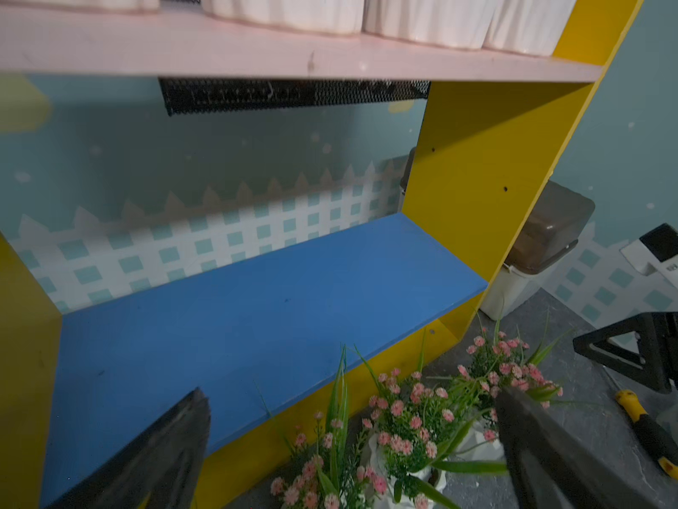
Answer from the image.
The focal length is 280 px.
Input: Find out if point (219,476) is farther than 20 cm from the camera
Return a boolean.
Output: True
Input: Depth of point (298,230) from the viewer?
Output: Roughly 68.3 cm
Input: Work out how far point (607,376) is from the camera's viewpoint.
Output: Roughly 47.0 cm
